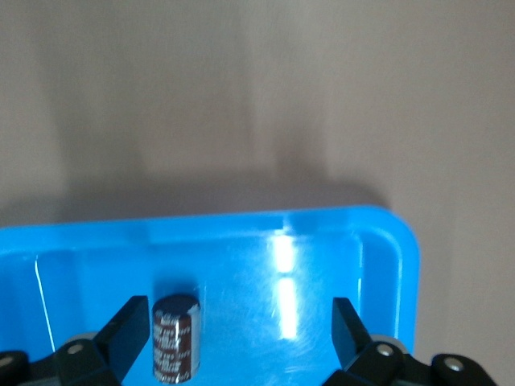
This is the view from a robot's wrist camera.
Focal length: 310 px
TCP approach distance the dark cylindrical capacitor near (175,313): 0.02 m
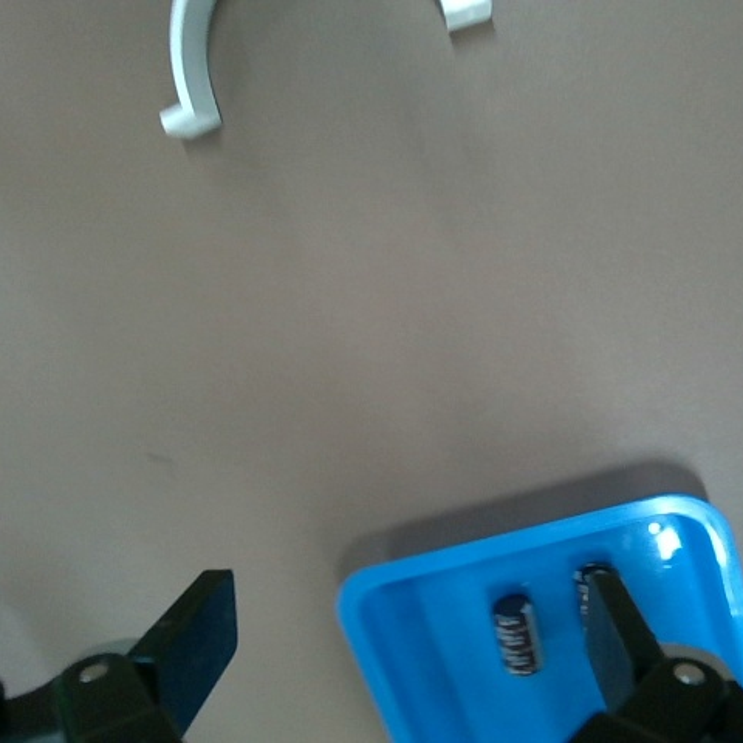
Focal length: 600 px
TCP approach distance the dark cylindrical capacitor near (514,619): 0.23 m
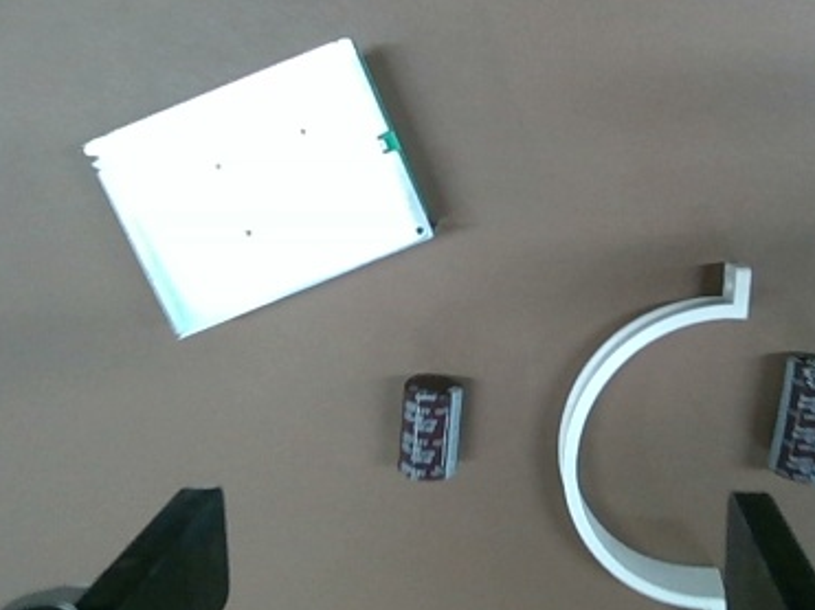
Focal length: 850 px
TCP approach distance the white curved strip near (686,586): 0.27 m
